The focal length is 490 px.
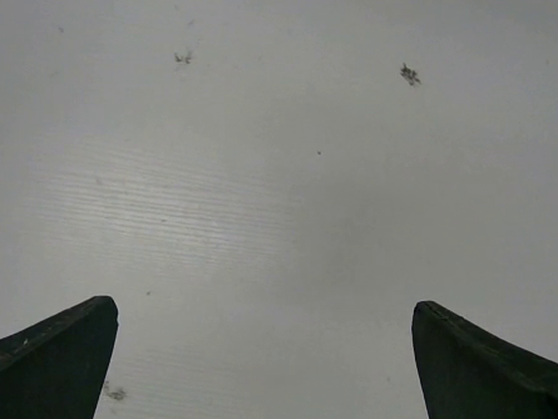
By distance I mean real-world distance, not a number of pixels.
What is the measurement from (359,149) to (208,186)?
5.08 inches

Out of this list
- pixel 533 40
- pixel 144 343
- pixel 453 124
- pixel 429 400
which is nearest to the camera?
pixel 429 400

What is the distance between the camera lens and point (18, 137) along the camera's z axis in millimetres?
383

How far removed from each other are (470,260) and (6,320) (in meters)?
0.35

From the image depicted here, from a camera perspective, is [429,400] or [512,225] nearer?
[429,400]

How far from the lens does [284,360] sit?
0.35m

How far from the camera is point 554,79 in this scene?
0.47 metres

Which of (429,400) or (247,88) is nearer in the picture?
(429,400)

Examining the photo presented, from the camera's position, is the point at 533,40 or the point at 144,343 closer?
the point at 144,343

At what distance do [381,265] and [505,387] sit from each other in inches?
11.88

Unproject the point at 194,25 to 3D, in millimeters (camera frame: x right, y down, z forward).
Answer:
(-72, -157, 436)

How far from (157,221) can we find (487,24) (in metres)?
0.36

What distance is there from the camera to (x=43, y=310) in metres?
0.34

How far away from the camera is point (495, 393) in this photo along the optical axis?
0.294ft

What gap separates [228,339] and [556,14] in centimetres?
44.2

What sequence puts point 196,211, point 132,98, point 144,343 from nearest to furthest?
1. point 144,343
2. point 196,211
3. point 132,98

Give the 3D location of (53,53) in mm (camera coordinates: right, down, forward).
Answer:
(-185, -127, 410)

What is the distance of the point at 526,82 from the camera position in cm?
46.1

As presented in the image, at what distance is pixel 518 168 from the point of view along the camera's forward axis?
1.408 ft

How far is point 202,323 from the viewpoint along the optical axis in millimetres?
353

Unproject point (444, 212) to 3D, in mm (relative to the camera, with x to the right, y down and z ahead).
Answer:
(137, 3, 406)

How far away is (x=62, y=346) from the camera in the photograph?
0.367 ft

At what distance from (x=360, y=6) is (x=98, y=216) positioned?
30.0 centimetres
